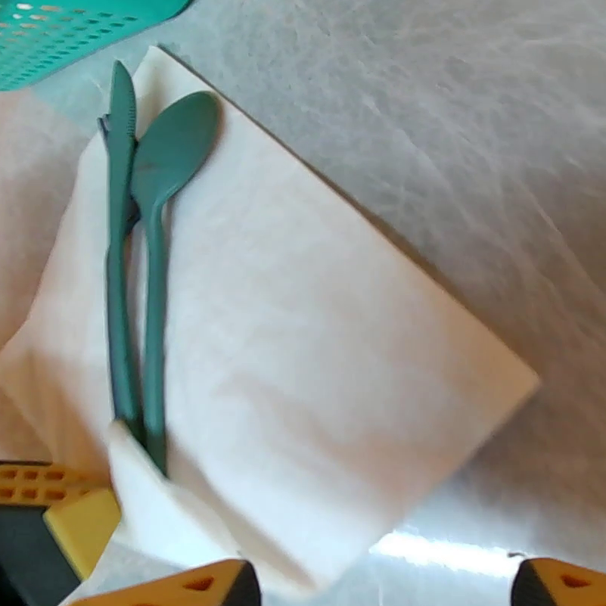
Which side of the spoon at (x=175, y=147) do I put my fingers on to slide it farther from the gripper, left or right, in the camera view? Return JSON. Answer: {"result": "right"}
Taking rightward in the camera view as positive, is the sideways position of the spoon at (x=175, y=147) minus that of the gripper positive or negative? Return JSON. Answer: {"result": "negative"}
